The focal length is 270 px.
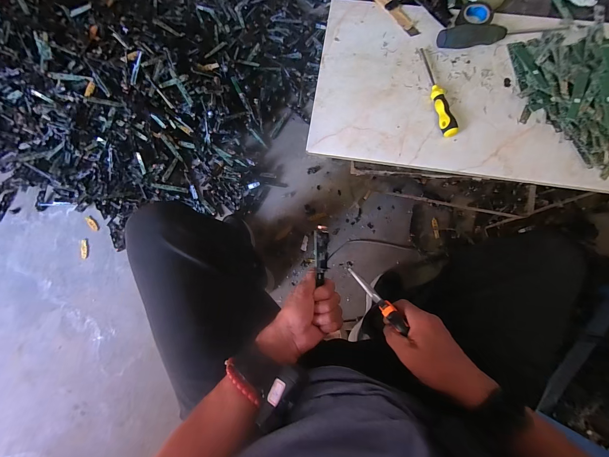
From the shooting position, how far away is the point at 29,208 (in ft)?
2.744

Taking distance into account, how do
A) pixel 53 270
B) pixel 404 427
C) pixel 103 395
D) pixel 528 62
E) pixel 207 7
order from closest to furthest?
pixel 404 427, pixel 528 62, pixel 103 395, pixel 53 270, pixel 207 7

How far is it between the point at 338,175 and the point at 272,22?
1.867ft

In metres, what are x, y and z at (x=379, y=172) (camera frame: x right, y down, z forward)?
(0.117, -0.087, 0.422)

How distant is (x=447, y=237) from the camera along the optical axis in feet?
2.630

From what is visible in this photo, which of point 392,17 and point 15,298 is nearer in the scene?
point 392,17

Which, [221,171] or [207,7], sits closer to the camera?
[221,171]

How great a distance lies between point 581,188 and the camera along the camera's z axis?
0.396 meters

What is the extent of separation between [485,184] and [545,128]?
45.1 cm

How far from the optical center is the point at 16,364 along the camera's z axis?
2.505 feet

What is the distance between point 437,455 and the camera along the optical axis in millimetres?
270

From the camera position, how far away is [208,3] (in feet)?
3.058

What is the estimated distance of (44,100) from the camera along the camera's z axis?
74.9cm

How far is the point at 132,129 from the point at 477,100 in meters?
0.852

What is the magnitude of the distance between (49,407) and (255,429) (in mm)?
831

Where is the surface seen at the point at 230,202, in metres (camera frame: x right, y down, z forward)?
(-0.229, -0.079, 0.838)

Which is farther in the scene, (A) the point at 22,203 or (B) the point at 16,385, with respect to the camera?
(A) the point at 22,203

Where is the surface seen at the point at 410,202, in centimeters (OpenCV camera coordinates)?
(32.6, -7.9, 83.1)

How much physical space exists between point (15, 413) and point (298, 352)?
0.937 meters

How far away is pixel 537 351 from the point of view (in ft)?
1.141

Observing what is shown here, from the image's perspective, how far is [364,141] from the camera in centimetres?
41.3

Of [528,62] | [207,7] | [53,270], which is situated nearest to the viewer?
[528,62]

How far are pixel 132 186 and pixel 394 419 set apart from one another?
34.52 inches
